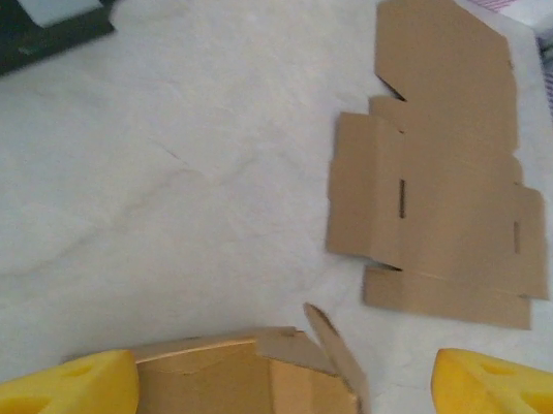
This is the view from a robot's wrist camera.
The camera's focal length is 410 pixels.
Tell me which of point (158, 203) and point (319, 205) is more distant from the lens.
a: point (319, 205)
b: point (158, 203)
a
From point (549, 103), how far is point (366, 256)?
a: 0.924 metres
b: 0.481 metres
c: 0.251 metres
b
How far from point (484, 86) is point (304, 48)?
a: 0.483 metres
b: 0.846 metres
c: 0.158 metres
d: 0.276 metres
d
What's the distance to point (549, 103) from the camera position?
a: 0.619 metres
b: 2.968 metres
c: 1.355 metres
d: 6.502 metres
a
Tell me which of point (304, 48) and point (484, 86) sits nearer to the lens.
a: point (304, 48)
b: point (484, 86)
a
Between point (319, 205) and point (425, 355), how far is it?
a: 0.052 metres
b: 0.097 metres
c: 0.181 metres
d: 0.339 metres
c
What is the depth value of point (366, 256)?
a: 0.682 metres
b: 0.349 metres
b
